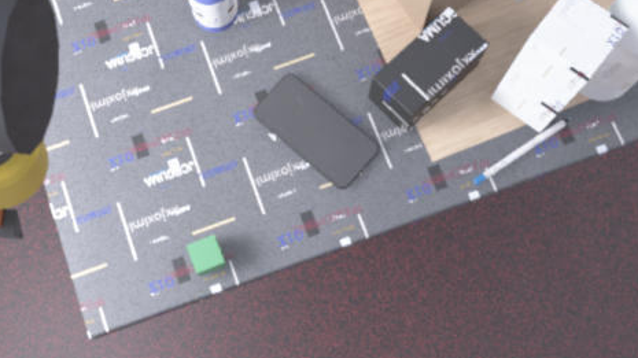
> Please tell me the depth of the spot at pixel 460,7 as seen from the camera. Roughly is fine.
about 1.09 meters
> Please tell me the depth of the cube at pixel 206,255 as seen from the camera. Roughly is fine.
about 0.99 meters
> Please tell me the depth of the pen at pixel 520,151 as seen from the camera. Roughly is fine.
about 1.04 meters
